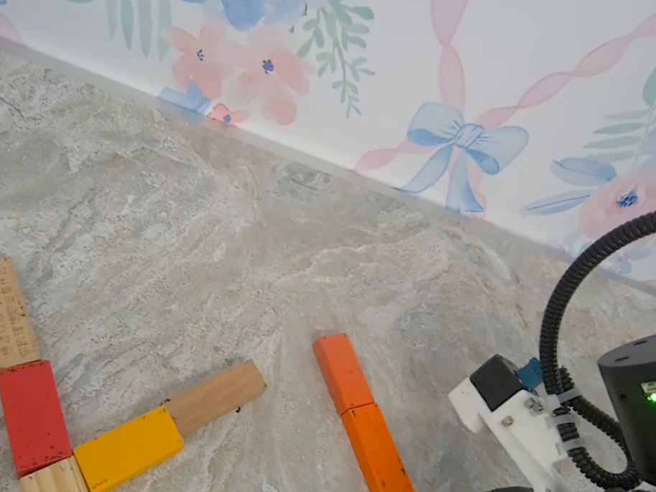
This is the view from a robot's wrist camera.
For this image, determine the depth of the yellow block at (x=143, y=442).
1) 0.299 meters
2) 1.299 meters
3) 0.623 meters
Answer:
1) 0.299 meters
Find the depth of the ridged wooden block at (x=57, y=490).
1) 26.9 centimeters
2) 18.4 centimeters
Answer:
1) 26.9 centimeters
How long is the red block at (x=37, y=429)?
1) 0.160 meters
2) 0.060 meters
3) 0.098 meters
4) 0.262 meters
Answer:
2) 0.060 meters
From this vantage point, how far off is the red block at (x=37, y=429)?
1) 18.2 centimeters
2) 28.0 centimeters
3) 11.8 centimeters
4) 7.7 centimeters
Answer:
2) 28.0 centimeters
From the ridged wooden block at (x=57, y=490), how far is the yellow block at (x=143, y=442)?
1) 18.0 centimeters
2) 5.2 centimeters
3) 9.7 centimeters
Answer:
2) 5.2 centimeters
